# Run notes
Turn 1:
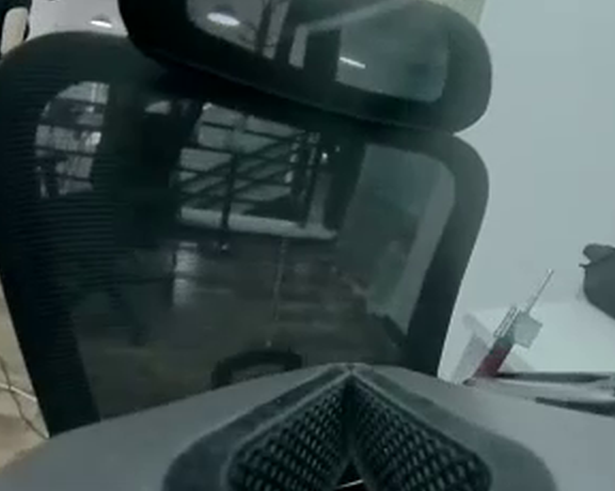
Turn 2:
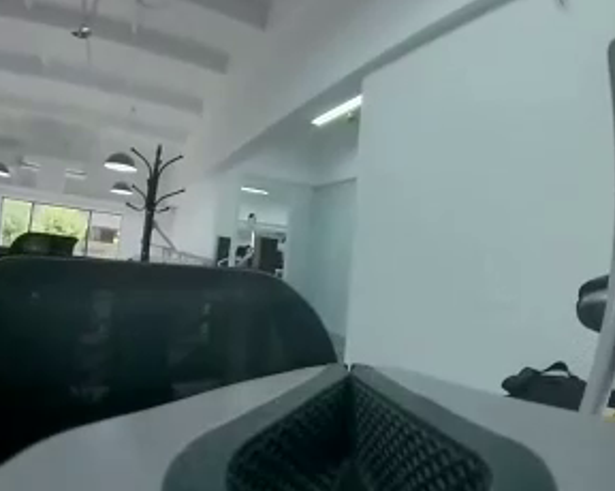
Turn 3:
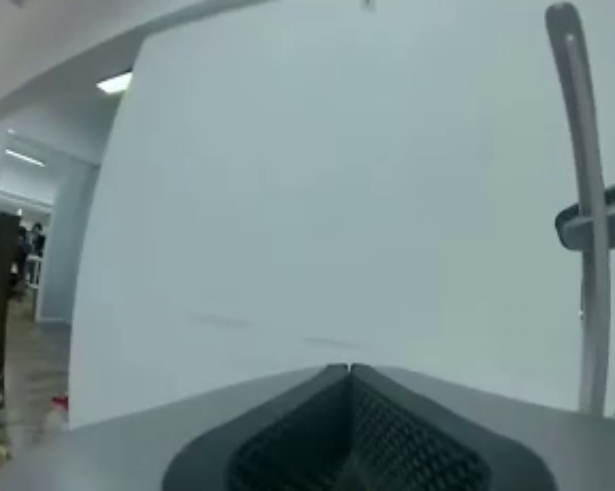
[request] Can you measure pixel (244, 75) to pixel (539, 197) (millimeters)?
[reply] Around 907 mm.
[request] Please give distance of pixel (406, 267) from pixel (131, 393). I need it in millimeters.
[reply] Around 941 mm.
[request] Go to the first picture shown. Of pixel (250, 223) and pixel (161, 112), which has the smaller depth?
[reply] Pixel (161, 112).
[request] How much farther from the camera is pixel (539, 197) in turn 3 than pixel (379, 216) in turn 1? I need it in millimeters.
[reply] 237 mm.
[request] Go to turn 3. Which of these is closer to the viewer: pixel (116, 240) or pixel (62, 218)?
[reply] Pixel (116, 240).
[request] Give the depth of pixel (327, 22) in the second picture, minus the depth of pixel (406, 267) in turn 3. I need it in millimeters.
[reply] 1134 mm.
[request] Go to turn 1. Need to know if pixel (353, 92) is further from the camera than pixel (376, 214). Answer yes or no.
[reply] No.
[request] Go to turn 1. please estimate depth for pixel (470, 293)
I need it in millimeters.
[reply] Around 1206 mm.
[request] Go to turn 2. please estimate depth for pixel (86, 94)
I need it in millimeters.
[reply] Around 4377 mm.
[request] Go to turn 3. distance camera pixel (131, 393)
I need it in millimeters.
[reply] Around 970 mm.
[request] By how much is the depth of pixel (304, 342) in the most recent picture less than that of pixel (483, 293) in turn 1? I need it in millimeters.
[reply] 380 mm.
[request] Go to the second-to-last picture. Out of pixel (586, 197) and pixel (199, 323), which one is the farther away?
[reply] Pixel (586, 197).
